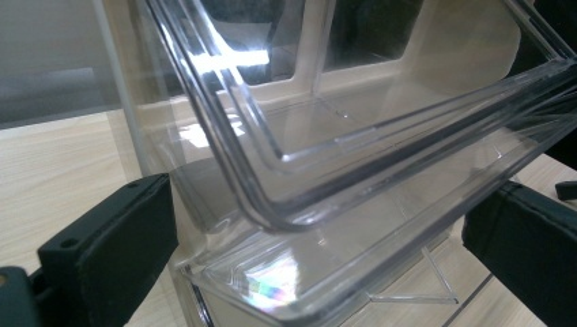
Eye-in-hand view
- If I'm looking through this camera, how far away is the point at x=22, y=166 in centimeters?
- about 29.7 centimeters
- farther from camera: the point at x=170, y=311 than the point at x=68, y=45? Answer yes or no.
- no
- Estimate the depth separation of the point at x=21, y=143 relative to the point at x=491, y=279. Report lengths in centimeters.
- about 4.8 centimeters
